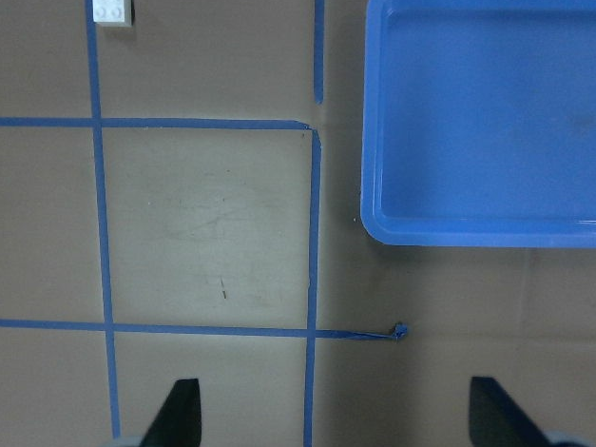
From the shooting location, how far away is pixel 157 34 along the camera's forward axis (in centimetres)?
44.6

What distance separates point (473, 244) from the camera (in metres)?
0.419

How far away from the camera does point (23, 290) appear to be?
512 mm

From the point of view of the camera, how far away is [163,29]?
44.4 cm

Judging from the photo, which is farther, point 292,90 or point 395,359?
point 395,359

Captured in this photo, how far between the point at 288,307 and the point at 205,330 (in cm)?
9.7

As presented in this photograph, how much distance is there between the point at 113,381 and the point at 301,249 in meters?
0.270

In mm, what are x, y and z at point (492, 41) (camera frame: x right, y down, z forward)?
(193, -180, 434)

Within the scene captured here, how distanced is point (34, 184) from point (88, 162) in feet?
0.220

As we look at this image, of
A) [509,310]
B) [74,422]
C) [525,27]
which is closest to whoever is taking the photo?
[525,27]

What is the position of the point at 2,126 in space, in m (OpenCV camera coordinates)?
(-0.312, -0.103, 0.475)

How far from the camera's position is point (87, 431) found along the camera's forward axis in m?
0.546

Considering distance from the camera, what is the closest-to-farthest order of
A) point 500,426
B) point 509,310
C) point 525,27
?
point 500,426, point 525,27, point 509,310

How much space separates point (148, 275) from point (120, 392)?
14.9cm

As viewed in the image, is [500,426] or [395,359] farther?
[395,359]

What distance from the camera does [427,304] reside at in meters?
0.483

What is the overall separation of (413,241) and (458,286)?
0.313 feet

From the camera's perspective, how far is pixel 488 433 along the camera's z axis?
0.394 ft

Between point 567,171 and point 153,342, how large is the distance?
48.5 cm

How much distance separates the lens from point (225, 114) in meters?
0.461

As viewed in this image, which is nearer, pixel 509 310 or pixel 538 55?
pixel 538 55

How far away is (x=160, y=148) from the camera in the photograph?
0.470 metres

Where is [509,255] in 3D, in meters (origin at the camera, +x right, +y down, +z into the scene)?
(0.224, 0.034, 0.467)
